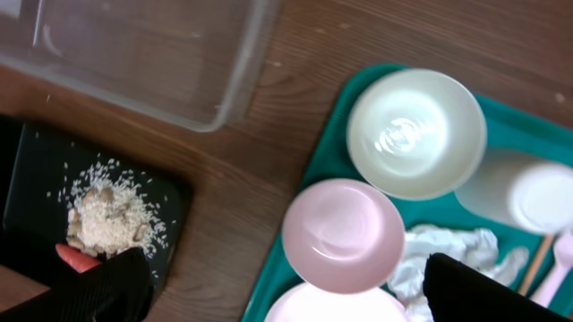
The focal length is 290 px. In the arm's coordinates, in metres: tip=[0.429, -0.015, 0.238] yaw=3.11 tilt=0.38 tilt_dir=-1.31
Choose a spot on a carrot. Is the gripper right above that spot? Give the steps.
Carrot: at (81, 260)
Going straight down, the gripper lands at: (310, 173)
Error right in the picture ≈ -0.292 m
Error up in the picture ≈ -0.121 m
Picture right, in the arm's axes = (cos(yaw), sin(yaw)) = (cos(3.11), sin(3.11)) = (-1.000, 0.032)
Picture up, in the arm's axes = (-sin(yaw), cos(yaw)) = (-0.032, -1.000)
Move = error right * picture right + error up * picture up = -0.292 * (-1.000, 0.032) + (-0.121) * (-0.032, -1.000) = (0.296, 0.112) m
Goal = tip + move = (0.429, -0.015) + (0.296, 0.112) = (0.725, 0.097) m
Distance to move = sqrt(0.296^2 + 0.112^2) = 0.316 m
Lined up (within 0.02 m)? 0.316 >= 0.02, so no
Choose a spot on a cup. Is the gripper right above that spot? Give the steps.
Cup: at (516, 192)
Going straight down, the gripper lands at: (310, 173)
Error right in the picture ≈ 0.163 m
Error up in the picture ≈ -0.001 m
Picture right, in the arm's axes = (cos(yaw), sin(yaw)) = (cos(3.11), sin(3.11)) = (-1.000, 0.032)
Picture up, in the arm's axes = (-sin(yaw), cos(yaw)) = (-0.032, -1.000)
Move = error right * picture right + error up * picture up = 0.163 * (-1.000, 0.032) + (-0.001) * (-0.032, -1.000) = (-0.163, 0.006) m
Goal = tip + move = (0.429, -0.015) + (-0.163, 0.006) = (0.266, -0.009) m
Distance to move = sqrt((-0.163)^2 + 0.006^2) = 0.163 m
Lined up (within 0.02 m)? 0.163 >= 0.02, so no
